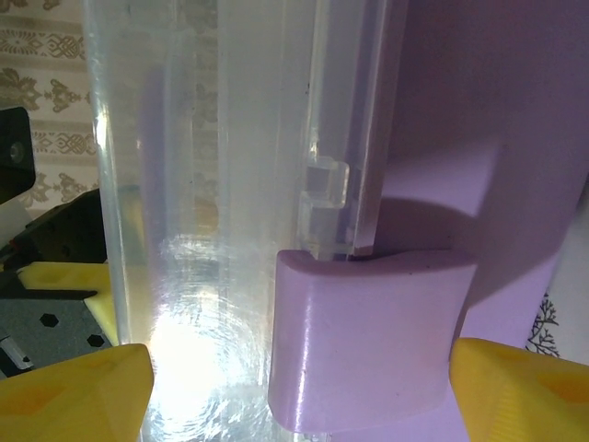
Operator: Tell the distance of the fingers tips to the lilac latch near column 368, row 341. Use a full sentence.
Robot: The distance from the fingertips to the lilac latch near column 368, row 341 is 1.9 cm.
